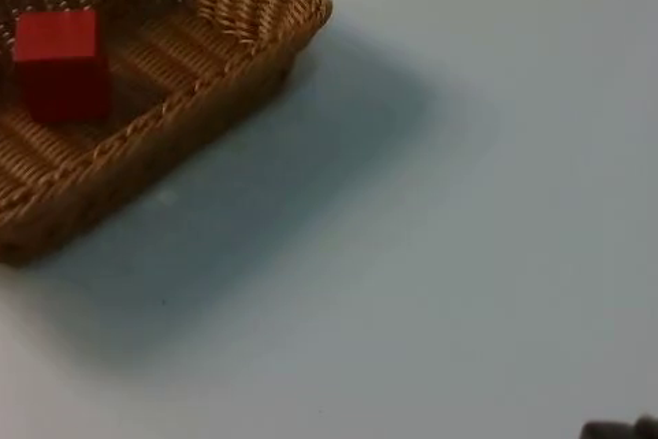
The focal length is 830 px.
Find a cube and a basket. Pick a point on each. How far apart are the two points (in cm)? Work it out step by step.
Cube: pixel (59, 64), depth ~ 52.4 cm
Basket: pixel (153, 123), depth ~ 48.3 cm
Offset across the image ~ 7.9 cm
Depth offset = 52.4 - 48.3 = 4.1 cm
Total distance = sqrt(offset across the image**2 + depth offset**2) = sqrt(7.9**2 + 4.1**2) = 8.9 cm
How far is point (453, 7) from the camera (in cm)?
66.5
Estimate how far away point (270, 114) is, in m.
0.582
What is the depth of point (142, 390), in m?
0.439
